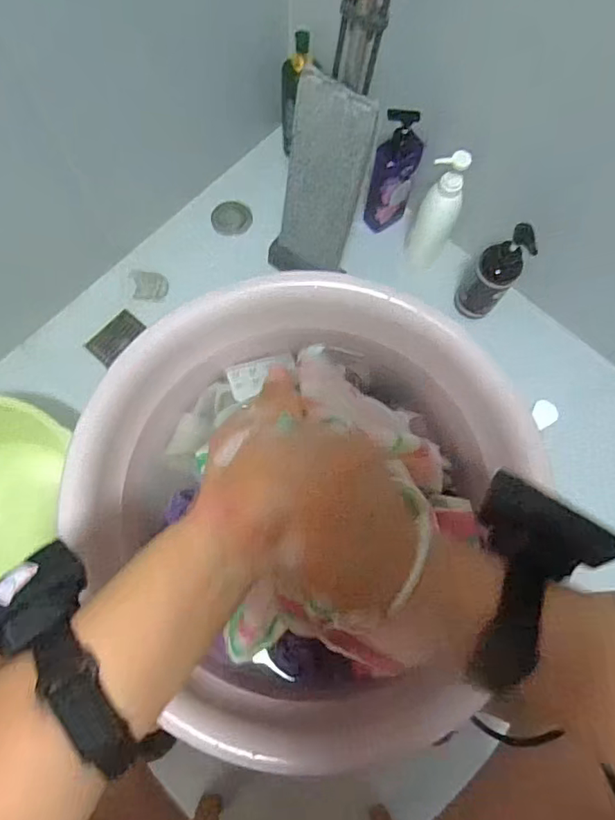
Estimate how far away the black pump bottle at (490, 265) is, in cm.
85.7
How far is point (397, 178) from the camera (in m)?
0.850
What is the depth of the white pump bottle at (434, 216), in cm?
87.9
